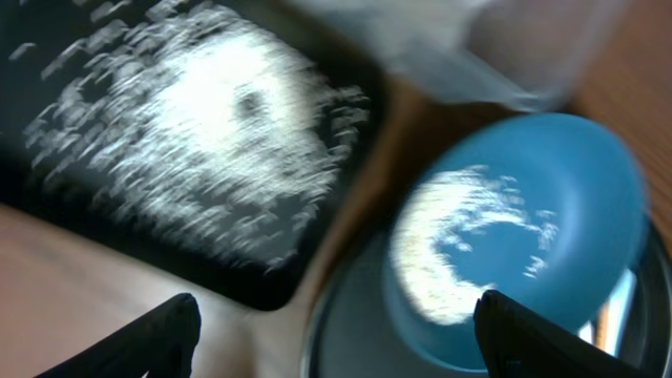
(1) If a conveyor moved the light blue cup near (x=553, y=168) sideways until it reached the gripper, would it carry the light blue cup near (x=553, y=168) left or right in the camera image?
Solution: left
(2) Suppose the image is cut down the middle and the two halves trade places. Would the light blue cup near (x=553, y=168) then sit in the right-hand half?
Solution: no
